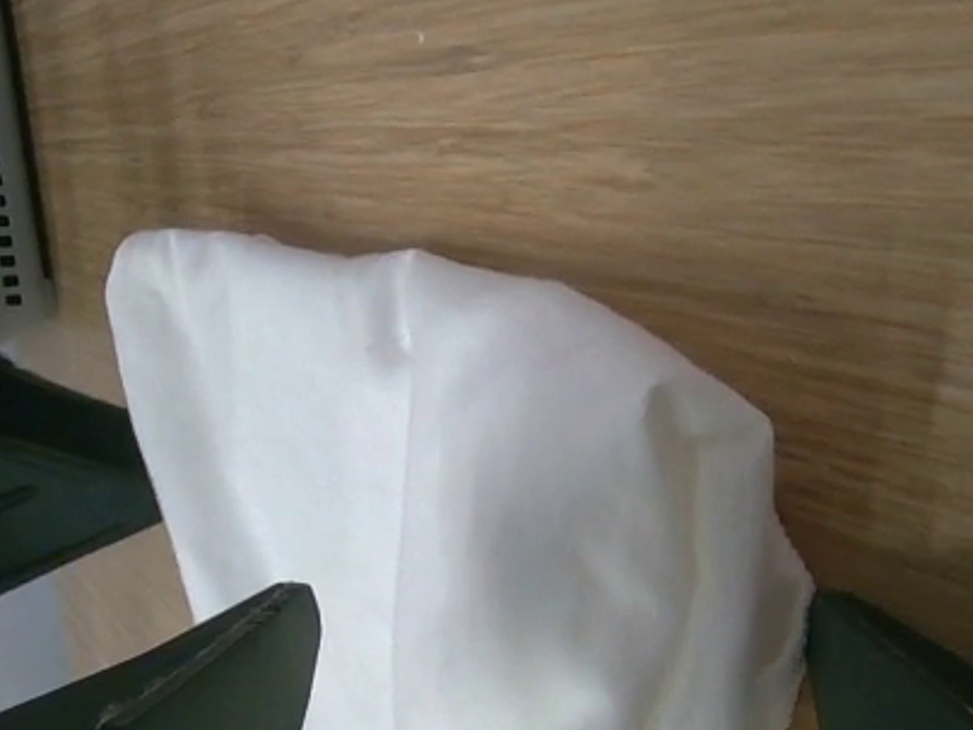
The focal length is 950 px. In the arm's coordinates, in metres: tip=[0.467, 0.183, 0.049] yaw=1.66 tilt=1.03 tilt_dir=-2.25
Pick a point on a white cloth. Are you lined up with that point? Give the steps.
White cloth: at (519, 502)
Going straight down, the gripper lands at: (556, 609)
Error right in the picture ~ -0.010 m
Error up in the picture ~ 0.016 m
Picture right, in the arm's axes = (cos(yaw), sin(yaw)) = (cos(1.66), sin(1.66)) = (-0.089, 0.996)
Picture up, in the arm's axes = (-sin(yaw), cos(yaw)) = (-0.996, -0.089)
Move = error right * picture right + error up * picture up = -0.010 * (-0.089, 0.996) + 0.016 * (-0.996, -0.089) = (-0.015, -0.011) m
Target = tip + move = (0.467, 0.183) + (-0.015, -0.011) = (0.452, 0.172) m
Length of the move = sqrt((-0.015)**2 + (-0.011)**2) = 0.019 m
Lined up (within 0.02 m)? 0.019 < 0.02, so yes
